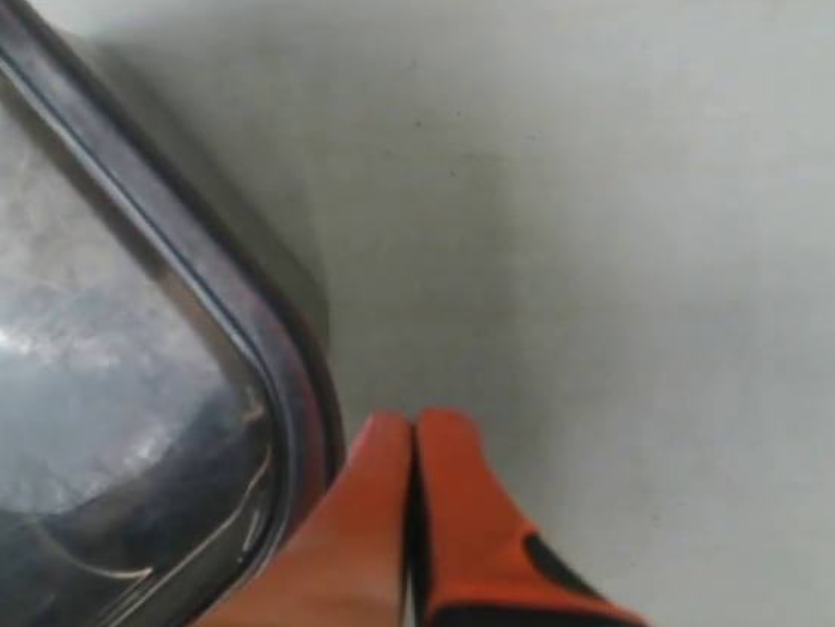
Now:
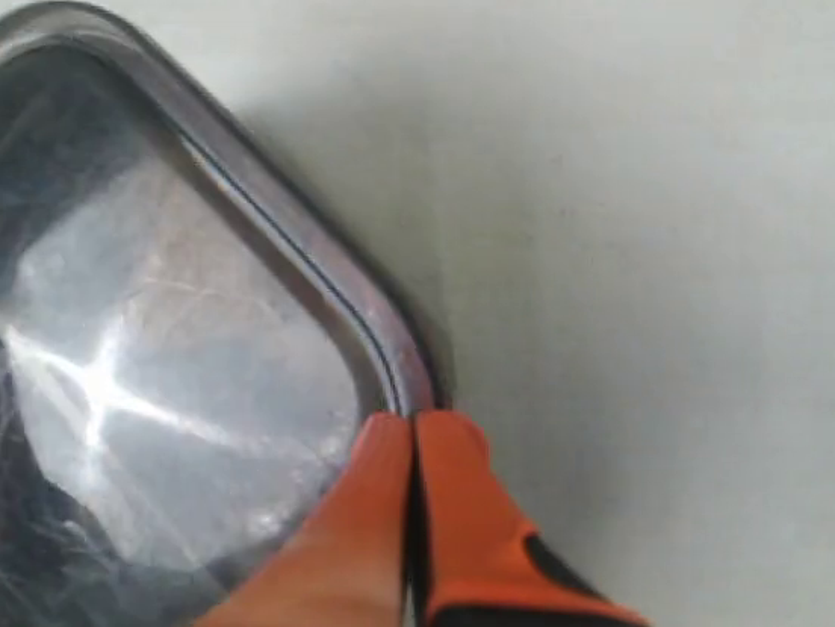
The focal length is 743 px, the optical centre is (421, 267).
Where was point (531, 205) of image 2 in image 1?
[389, 117]
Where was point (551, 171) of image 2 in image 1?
[406, 80]
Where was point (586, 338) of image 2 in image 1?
[451, 251]
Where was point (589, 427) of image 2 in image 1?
[459, 341]
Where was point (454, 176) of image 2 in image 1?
[309, 90]
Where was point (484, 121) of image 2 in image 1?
[335, 30]
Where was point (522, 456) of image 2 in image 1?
[396, 374]
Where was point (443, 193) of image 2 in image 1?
[300, 109]
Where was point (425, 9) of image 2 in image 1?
out of view
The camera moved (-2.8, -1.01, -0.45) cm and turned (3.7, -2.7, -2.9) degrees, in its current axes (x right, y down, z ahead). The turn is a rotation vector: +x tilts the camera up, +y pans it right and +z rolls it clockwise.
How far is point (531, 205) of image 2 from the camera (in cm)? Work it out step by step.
Same point in image 1: (389, 117)
Lens distortion: small
With the camera's turn undone = (389, 117) rotated by (-3.7, 2.7, 2.9) degrees = (431, 166)
Parallax in x = 431 - 531 = -100 px
Pixels from centre = 431 - 421 = 10 px
Depth = (focal length * move right - pixels from centre * move ahead) / parallax = (743 * (-2.8) - 10 * (-0.45)) / (-100) = (-2080.4 - (-4.5)) / (-100) = -2075.9 / (-100) = 20.8 cm
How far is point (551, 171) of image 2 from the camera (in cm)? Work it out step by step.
Same point in image 1: (406, 80)
Lens distortion: small
With the camera's turn undone = (406, 80) rotated by (-3.7, 2.7, 2.9) degrees = (449, 131)
Parallax in x = 449 - 551 = -102 px
Pixels from centre = 449 - 421 = 28 px
Depth = (focal length * move right - pixels from centre * move ahead) / parallax = (743 * (-2.8) - 28 * (-0.45)) / (-102) = (-2080.4 - (-12.6)) / (-102) = -2067.8 / (-102) = 20.3 cm
